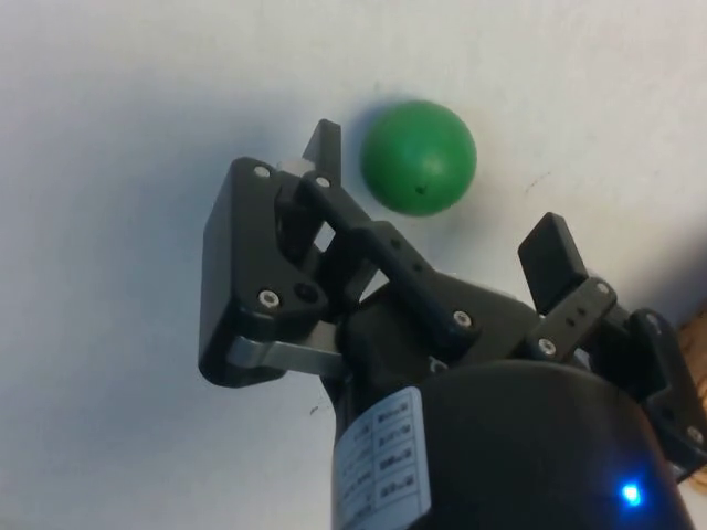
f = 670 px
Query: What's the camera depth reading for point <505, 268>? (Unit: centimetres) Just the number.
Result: 32.1
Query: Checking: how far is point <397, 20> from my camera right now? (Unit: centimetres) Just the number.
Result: 25.0
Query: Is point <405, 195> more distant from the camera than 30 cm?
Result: No.
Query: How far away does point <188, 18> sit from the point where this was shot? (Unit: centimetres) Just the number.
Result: 24.7
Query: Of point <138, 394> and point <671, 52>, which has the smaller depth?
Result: point <671, 52>
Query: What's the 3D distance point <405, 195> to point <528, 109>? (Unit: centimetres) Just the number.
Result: 6.8
